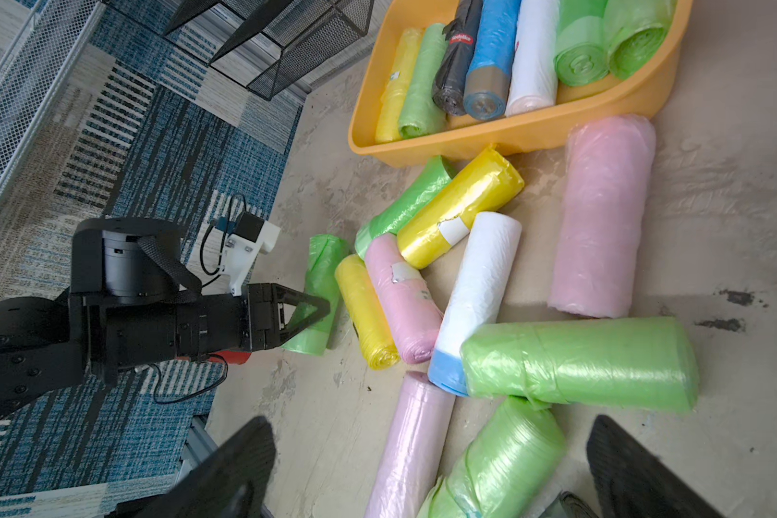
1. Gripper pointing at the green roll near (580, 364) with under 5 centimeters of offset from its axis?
no
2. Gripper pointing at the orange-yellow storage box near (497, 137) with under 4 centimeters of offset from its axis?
no
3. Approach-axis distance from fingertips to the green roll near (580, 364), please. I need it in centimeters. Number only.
8.9
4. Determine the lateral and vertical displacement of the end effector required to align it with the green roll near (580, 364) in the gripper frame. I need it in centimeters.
right 9.3 / down 5.9
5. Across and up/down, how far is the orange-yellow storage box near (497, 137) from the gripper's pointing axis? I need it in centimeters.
right 5.6 / up 4.7
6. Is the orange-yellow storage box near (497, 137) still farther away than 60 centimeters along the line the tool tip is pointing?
no
